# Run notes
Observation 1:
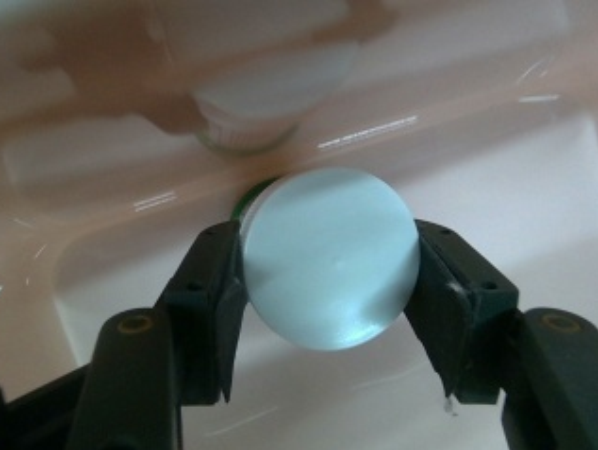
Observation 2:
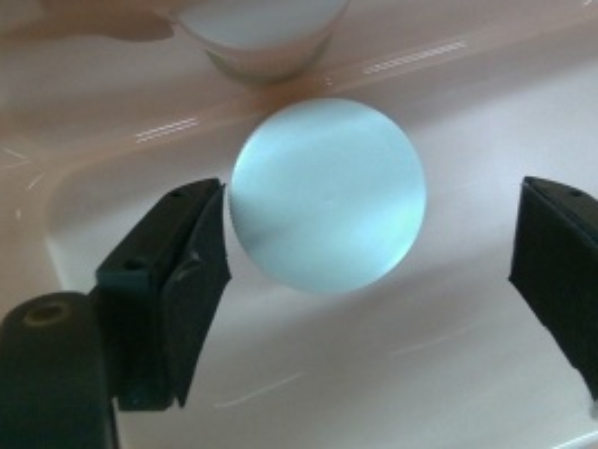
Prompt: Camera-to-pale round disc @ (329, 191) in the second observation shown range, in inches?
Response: 3.3

